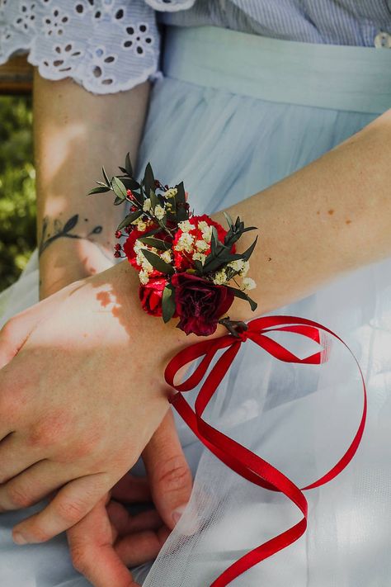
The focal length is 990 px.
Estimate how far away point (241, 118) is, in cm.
68.1
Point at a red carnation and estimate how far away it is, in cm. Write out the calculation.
Location: (200, 303)
Edge pixels: (181, 273), (214, 330)
Span in the image = √((214 − 181)² + (330 − 273)²) = 66 px
Physical span ≈ 3.5 cm
Distance from the camera = focal length × physical span ÷ span in the image = 990 × 3.5 ÷ 66 = 52.5 cm
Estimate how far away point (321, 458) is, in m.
0.560
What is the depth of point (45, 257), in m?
0.681
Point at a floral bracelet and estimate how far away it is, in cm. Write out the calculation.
Location: (180, 254)
Edge pixels: (102, 168), (237, 330)
Span in the image = √((237 − 102)² + (330 − 168)²) = 211 px
Physical span ≈ 11.3 cm
Distance from the camera = focal length × physical span ÷ span in the image = 990 × 11.3 ÷ 211 = 53.0 cm
